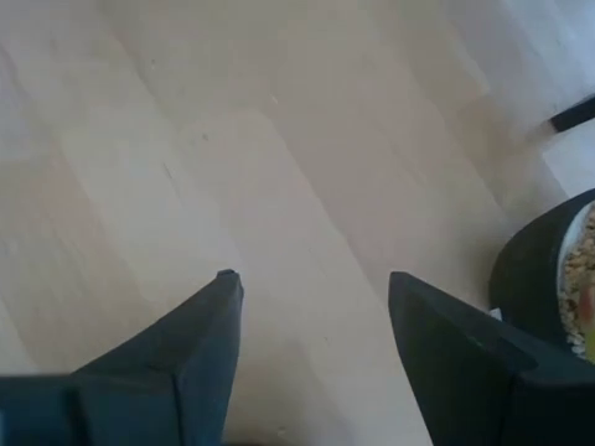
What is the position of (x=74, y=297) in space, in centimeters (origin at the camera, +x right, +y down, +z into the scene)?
(-9.4, 3.2, 16.6)

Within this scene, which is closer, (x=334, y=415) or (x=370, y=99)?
(x=334, y=415)

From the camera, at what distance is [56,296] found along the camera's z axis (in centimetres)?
16.4

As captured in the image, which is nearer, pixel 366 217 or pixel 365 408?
pixel 365 408

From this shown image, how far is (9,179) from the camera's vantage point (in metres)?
0.171

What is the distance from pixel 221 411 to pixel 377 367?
126 millimetres

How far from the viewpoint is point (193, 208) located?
0.187 m

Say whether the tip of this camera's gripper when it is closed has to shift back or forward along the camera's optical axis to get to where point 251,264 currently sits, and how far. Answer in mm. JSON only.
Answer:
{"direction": "forward", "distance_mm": 78}

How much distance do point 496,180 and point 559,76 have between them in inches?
3.90

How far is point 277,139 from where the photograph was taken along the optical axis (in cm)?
20.6

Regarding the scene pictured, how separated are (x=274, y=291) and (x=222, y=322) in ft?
0.365

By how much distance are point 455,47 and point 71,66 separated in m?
0.219

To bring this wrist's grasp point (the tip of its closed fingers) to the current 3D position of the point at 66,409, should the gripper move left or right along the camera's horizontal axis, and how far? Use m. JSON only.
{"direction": "left", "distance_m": 0.027}

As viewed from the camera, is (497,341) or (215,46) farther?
(215,46)

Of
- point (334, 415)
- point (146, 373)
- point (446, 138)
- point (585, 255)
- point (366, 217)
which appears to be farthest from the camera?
point (446, 138)

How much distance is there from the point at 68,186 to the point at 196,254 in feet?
0.211

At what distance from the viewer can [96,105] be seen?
18.7cm

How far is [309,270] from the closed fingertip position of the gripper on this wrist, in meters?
0.085

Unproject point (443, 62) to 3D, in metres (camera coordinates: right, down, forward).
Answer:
(0.089, -0.098, 0.246)

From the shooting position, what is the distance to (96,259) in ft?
0.563

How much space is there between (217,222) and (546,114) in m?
0.218

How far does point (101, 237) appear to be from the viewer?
0.572 ft

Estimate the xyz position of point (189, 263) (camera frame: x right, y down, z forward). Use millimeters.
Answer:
(-49, 18, 181)

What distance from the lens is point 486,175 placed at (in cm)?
23.4

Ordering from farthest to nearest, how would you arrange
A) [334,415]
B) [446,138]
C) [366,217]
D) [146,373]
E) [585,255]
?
[446,138]
[366,217]
[334,415]
[585,255]
[146,373]

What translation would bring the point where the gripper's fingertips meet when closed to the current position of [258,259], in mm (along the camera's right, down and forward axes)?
(-26, -1, 80)

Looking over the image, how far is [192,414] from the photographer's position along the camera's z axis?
6.2 centimetres
